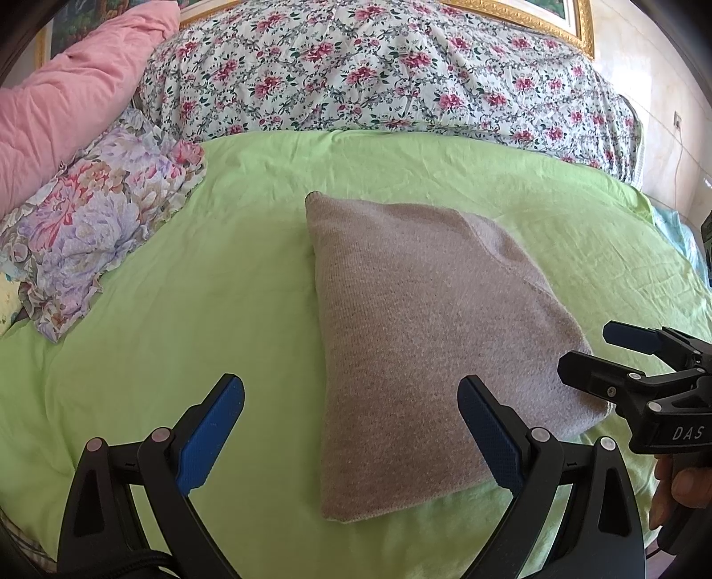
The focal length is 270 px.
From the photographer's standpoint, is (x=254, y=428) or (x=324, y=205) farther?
(x=324, y=205)

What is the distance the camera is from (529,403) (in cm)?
15.1

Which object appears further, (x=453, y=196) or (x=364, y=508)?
(x=453, y=196)

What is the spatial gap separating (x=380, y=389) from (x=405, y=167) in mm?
443

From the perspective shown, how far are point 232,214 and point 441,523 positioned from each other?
47.9cm

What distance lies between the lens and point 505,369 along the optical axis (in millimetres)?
166

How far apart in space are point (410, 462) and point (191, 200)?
0.55 metres

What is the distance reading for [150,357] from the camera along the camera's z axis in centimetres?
22.8

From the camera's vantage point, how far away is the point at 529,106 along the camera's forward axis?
417 millimetres

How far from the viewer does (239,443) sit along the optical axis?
176mm

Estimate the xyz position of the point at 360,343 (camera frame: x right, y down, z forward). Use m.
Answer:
(0.006, 0.029, 0.179)

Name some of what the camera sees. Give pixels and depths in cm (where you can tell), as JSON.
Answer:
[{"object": "grey-brown knitted garment", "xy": [426, 338], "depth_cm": 17.7}, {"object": "green sheet", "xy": [187, 303], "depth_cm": 28.3}, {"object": "pink duvet", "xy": [66, 103]}, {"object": "floral quilt", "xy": [378, 67], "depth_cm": 37.7}, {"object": "purple flowered cloth", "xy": [93, 218]}]

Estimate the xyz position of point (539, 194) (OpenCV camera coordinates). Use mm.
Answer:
(398, -220, 451)

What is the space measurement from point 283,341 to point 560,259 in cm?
39.4

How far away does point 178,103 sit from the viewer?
0.40m

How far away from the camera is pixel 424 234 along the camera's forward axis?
0.25 m

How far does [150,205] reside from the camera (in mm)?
408

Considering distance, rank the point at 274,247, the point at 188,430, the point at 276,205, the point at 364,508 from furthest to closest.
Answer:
the point at 276,205
the point at 274,247
the point at 364,508
the point at 188,430
